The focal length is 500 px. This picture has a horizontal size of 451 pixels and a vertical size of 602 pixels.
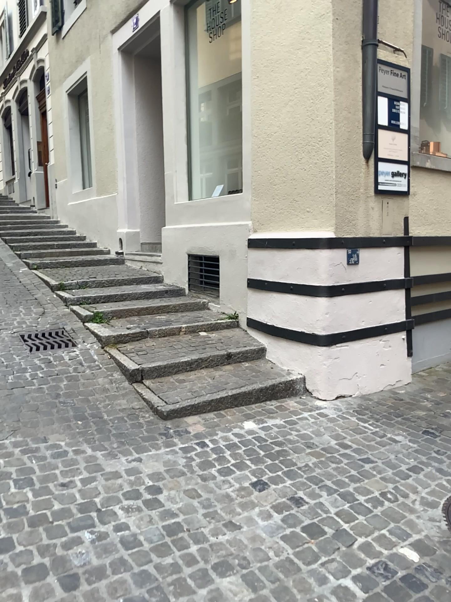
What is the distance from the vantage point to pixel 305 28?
3.69 m

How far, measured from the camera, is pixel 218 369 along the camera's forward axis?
382 cm

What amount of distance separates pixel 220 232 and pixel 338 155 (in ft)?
5.17

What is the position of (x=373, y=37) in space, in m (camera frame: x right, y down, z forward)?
(1.14, -1.96, 3.82)

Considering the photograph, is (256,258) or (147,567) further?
(256,258)

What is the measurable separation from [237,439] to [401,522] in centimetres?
102

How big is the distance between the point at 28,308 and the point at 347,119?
334cm

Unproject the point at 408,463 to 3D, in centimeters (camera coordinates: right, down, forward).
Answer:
(103, 95, 280)

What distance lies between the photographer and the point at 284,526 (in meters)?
2.21

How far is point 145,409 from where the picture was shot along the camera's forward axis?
3.26 meters

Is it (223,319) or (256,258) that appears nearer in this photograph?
(256,258)

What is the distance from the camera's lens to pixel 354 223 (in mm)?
3762

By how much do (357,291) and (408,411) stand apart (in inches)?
37.1

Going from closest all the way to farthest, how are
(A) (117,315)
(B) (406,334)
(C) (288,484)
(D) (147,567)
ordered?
(D) (147,567)
(C) (288,484)
(B) (406,334)
(A) (117,315)

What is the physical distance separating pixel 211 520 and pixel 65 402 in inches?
54.8

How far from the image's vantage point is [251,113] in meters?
4.39

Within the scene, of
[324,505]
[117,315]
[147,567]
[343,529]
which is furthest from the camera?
[117,315]

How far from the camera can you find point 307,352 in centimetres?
375

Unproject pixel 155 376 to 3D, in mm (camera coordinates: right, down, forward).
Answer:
(-509, 599, 3656)

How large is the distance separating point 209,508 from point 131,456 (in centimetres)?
57

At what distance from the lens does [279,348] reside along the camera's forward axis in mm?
3971

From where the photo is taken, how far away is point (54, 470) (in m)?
2.44
